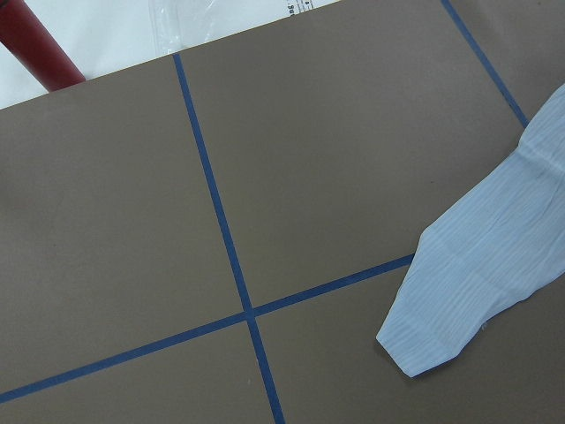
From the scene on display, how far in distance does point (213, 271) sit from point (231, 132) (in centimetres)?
19.1

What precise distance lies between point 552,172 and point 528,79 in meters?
0.139

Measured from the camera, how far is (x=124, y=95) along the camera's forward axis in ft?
1.934

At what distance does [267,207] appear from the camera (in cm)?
51.0

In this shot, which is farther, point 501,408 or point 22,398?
point 22,398

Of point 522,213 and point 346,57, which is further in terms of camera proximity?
point 346,57

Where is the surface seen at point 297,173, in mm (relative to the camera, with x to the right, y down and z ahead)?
(18, -52, 523)

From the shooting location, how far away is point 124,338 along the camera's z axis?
46.7cm

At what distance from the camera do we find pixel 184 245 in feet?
1.644

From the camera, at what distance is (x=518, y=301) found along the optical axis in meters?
0.446

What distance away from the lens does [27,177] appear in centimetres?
55.4

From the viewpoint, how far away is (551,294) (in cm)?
44.6

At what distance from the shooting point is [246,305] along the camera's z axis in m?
0.469

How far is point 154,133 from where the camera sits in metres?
0.562

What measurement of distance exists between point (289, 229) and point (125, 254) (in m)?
0.202

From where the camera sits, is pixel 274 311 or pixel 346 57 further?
pixel 346 57

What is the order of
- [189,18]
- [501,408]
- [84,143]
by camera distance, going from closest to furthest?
[501,408] → [84,143] → [189,18]

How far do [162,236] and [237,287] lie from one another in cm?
11.5

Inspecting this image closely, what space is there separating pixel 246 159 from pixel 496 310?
34.2 cm

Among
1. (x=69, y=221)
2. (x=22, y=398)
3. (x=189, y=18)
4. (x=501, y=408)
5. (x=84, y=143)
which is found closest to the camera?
(x=501, y=408)

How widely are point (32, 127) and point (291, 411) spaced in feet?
1.691

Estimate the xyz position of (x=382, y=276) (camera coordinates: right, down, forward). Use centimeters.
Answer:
(11.4, 7.0, 46.9)

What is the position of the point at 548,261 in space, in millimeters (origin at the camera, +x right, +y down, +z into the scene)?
(297, 52, 457)
